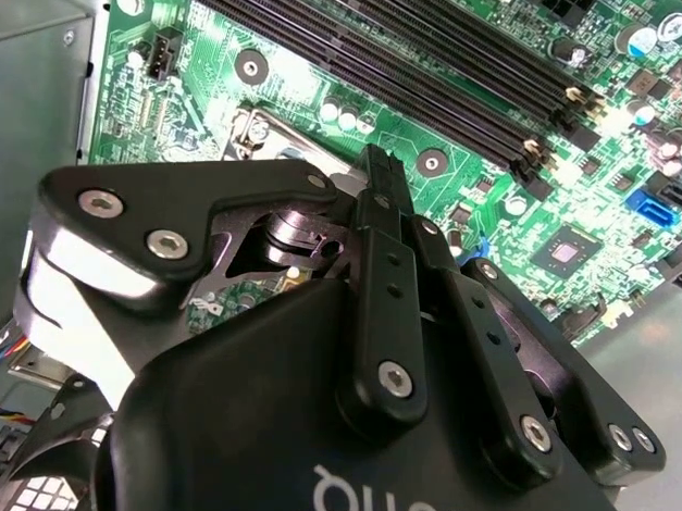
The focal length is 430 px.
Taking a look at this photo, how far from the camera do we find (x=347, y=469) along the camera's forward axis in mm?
61

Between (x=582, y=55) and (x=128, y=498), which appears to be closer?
(x=128, y=498)

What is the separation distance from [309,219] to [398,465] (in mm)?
68

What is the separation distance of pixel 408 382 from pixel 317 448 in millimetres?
19

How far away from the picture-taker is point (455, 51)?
0.139 metres

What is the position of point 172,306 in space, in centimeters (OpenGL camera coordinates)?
(-3.0, -0.9, -7.6)

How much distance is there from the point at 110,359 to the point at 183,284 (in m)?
0.017

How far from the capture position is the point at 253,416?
0.061m

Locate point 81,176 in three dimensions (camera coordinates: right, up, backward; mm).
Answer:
(-46, 14, -76)

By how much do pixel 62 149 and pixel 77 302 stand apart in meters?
0.136

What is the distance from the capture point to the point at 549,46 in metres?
0.138

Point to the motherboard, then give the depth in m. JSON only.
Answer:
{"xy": [212, 106], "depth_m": 0.162}

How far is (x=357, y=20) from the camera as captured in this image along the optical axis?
140 mm

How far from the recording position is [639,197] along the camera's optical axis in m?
0.163

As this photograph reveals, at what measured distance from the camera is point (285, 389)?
0.219 feet

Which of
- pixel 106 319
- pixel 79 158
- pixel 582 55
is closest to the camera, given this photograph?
pixel 106 319

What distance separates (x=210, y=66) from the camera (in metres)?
0.154

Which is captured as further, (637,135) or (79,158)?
(79,158)
